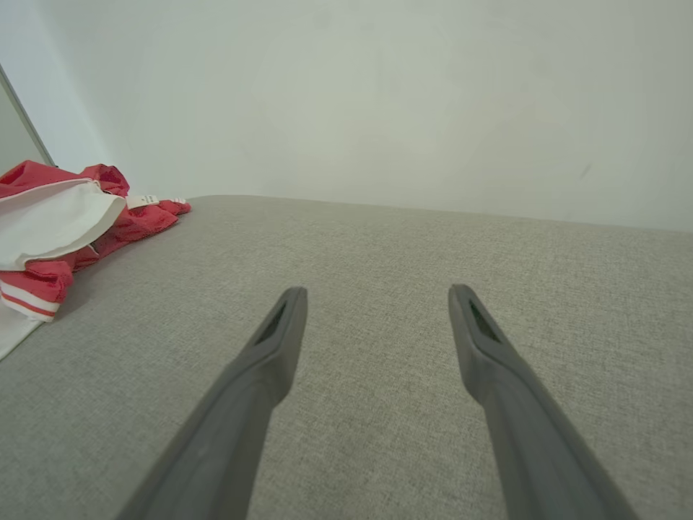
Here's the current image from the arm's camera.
- farther of the point at (406, 19) and the point at (150, 251): The point at (406, 19)
- sensor-to-point at (262, 102) distance: 640 mm
- the point at (528, 487) depth value: 56 mm
